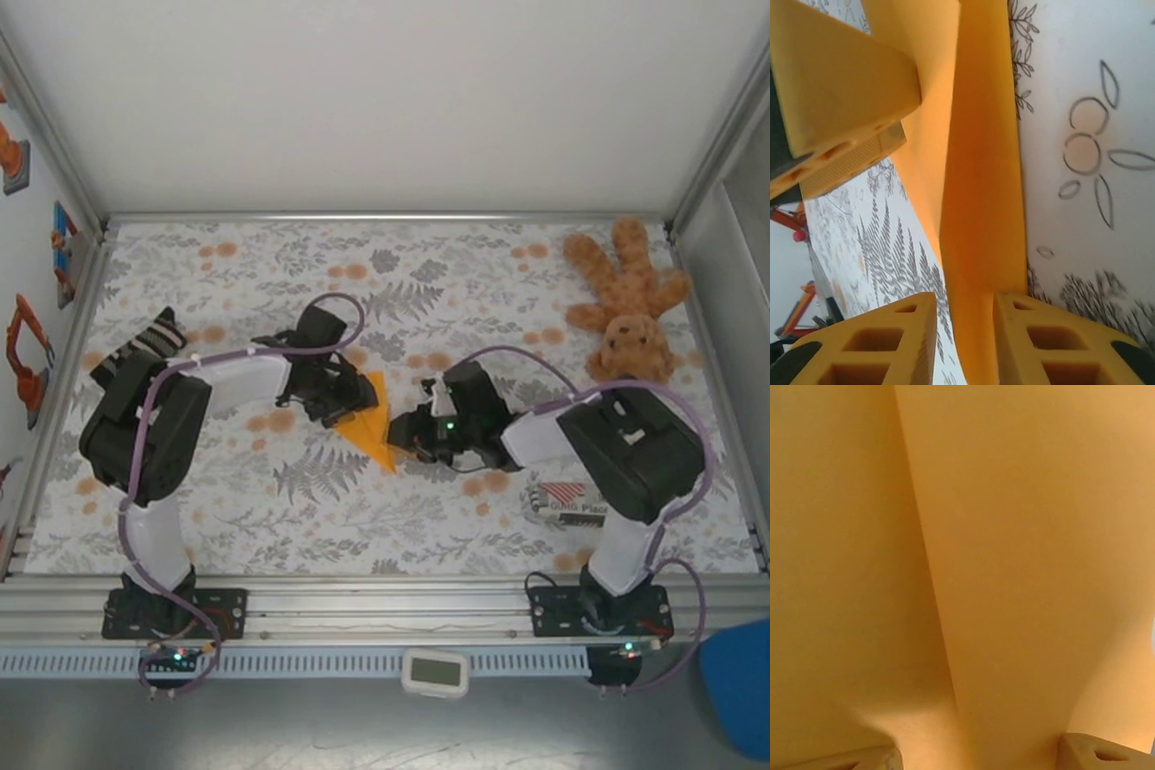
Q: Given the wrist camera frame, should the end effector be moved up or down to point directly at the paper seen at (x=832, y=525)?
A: Up.
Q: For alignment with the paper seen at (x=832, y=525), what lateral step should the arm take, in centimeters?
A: 2.2 cm left.
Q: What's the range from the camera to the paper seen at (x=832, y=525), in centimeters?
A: 6.8 cm.
